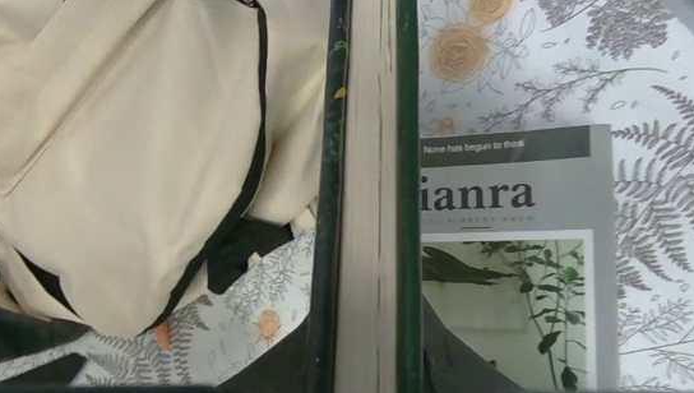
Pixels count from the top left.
What is the depth value of the bag seen at 111,107? Give it in inches. Leave out the unit. 15.8
Need depth of the grey book seen at 521,262 from the camera. Give it in inches. Leave out the unit. 12.3
closer one? pixel 129,382 / pixel 231,40 pixel 231,40
Between pixel 556,83 and pixel 222,371, what's closest to the camera? pixel 556,83
Range to pixel 351,249? Give it in inches. Leave out the unit. 3.5
